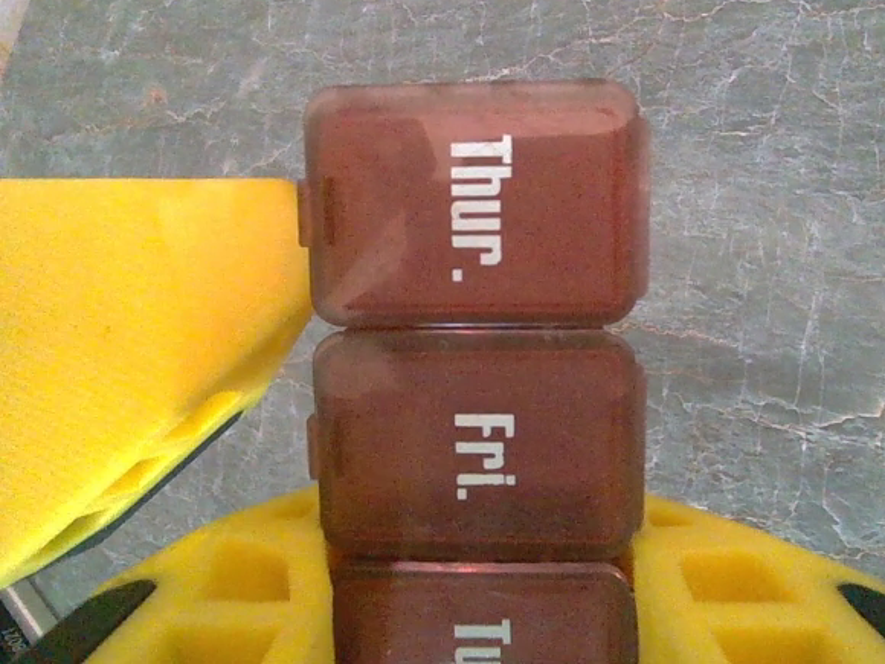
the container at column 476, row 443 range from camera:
0.070 m
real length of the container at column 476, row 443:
0.040 m
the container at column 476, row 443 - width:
0.028 m
